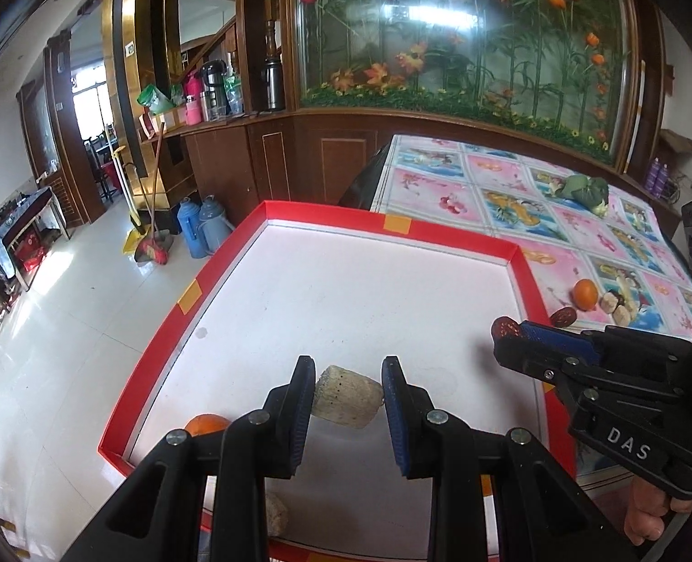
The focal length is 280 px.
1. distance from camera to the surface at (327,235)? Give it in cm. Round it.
The surface at (327,235) sits about 27 centimeters away.
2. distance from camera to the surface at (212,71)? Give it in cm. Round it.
The surface at (212,71) sits about 115 centimeters away.
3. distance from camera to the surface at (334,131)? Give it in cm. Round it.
The surface at (334,131) sits about 123 centimeters away.
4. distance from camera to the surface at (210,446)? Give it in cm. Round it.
The surface at (210,446) sits about 7 centimeters away.
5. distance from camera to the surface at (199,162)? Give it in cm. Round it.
The surface at (199,162) sits about 131 centimeters away.
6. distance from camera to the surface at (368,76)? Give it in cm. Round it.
The surface at (368,76) sits about 106 centimeters away.
